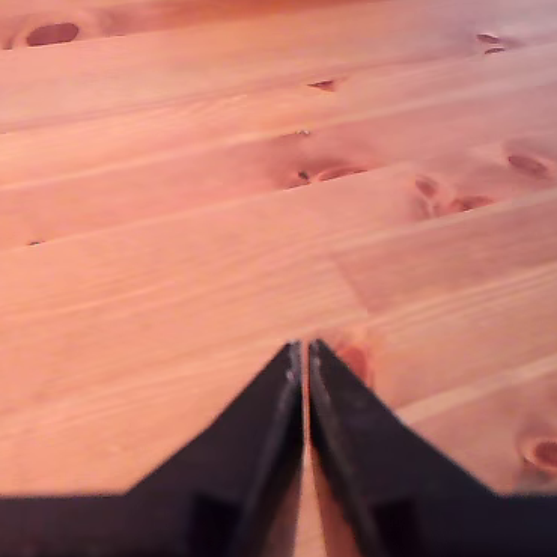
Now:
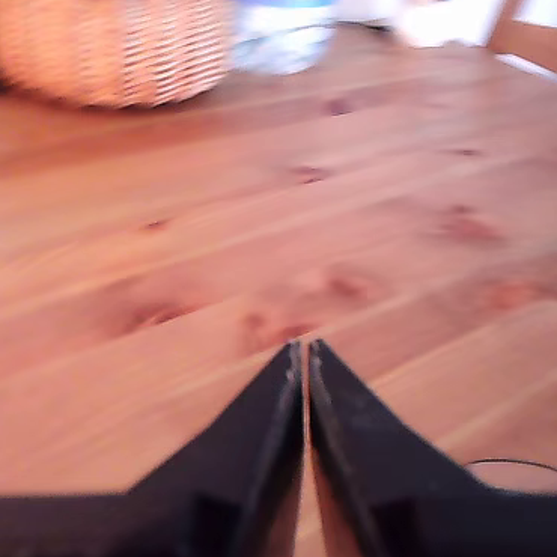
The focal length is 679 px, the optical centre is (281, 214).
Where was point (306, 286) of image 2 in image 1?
[485, 160]
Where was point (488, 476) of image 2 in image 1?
out of view
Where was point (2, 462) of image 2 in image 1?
[179, 288]
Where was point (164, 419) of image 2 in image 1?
[332, 270]
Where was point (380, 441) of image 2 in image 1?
on the gripper
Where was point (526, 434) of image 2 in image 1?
out of view
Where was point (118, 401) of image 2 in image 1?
[287, 247]
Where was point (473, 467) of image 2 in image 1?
out of view
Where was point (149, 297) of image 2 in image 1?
[319, 153]
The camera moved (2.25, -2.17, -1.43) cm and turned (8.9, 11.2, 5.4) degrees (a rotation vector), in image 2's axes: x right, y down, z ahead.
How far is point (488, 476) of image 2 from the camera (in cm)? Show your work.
Same point in image 1: out of view, so can't triangulate
Depth ≈ 32.2 cm
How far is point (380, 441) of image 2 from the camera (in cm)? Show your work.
Same point in image 1: it moves with the camera, so can't triangulate
Depth ≈ 9.2 cm
